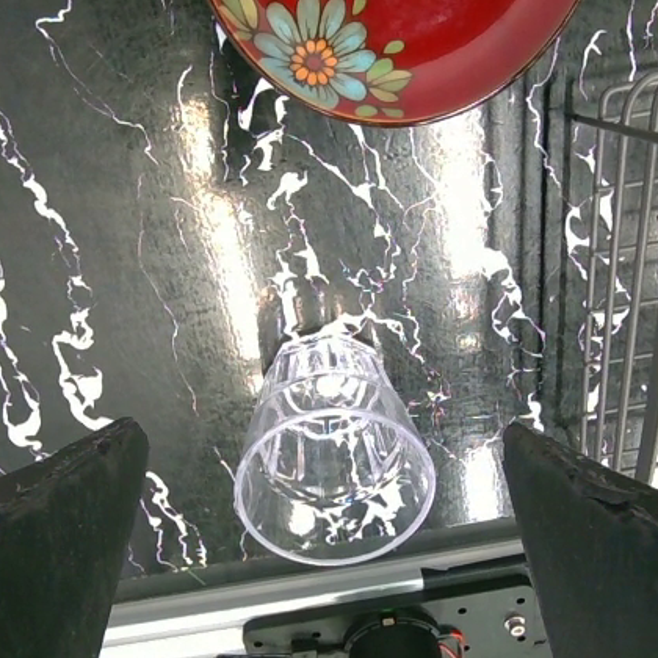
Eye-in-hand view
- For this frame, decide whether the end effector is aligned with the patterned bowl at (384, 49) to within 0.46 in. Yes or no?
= no
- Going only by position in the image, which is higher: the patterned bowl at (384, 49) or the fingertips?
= the patterned bowl at (384, 49)
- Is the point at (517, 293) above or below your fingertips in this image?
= above
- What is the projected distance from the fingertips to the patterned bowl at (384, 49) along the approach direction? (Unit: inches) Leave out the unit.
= 6.9
